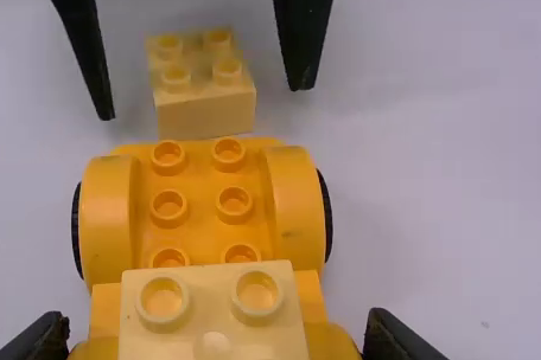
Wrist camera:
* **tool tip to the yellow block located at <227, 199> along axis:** 0.033 m.
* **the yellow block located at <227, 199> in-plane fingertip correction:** 0.002 m right / 0.014 m up.
